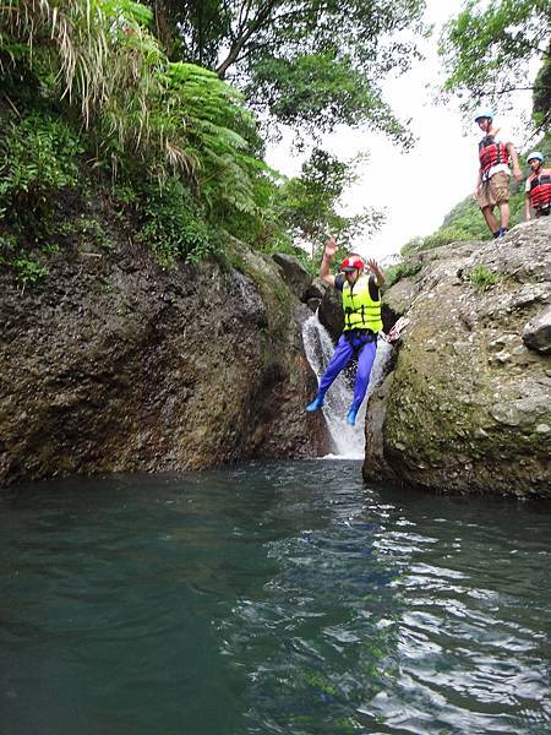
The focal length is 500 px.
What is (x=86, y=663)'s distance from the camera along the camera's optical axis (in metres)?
1.93

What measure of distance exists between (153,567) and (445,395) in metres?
3.72

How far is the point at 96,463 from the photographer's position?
233 inches

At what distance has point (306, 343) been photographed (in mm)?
11648

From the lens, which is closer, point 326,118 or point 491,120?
point 491,120

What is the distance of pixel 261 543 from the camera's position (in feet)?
11.5

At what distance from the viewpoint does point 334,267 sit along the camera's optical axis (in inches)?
893

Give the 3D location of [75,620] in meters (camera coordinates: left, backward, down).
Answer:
(0.91, -2.26, 1.15)

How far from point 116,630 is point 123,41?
258 inches

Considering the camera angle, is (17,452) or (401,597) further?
(17,452)

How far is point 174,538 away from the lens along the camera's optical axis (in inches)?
139

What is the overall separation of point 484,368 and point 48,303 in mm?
4890

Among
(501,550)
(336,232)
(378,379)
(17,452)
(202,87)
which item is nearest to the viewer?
(501,550)

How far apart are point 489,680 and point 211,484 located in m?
4.05

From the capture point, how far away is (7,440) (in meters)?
5.07

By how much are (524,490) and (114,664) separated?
13.6 ft

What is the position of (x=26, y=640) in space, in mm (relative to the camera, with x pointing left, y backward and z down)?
(1037, -2070, 1133)

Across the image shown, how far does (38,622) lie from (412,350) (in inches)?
195

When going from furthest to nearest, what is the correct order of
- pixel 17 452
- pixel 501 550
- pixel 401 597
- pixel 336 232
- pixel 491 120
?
pixel 336 232 → pixel 491 120 → pixel 17 452 → pixel 501 550 → pixel 401 597

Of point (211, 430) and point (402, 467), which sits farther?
point (211, 430)

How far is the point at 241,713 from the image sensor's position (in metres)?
1.67

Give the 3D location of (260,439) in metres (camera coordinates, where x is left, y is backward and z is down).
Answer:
(0.26, -8.35, 1.20)

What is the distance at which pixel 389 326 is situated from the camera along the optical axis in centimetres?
1167
